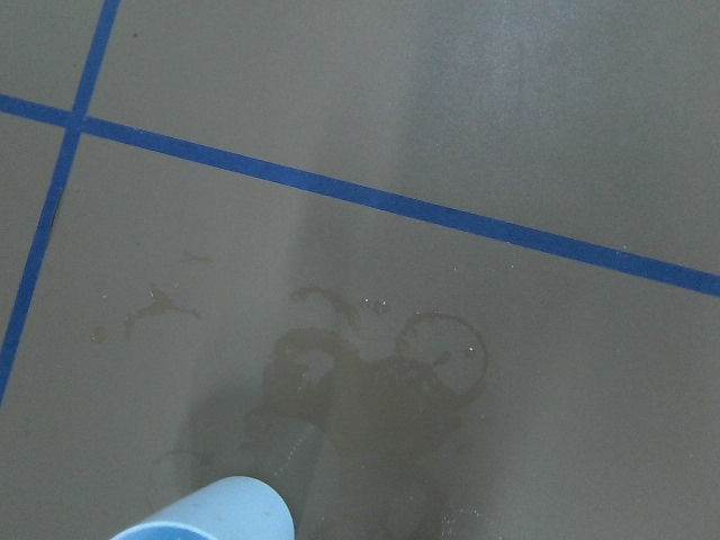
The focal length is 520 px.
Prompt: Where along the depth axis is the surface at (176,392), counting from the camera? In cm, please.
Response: Roughly 28.3 cm.

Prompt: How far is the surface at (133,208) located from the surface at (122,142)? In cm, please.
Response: Roughly 3.9 cm.

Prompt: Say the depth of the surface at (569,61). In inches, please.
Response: Roughly 10.4 in.

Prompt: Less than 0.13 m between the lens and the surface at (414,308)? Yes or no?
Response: No.

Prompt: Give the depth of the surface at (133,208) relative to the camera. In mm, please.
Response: Roughly 290 mm.

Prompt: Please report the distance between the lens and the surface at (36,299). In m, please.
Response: Roughly 0.296 m.

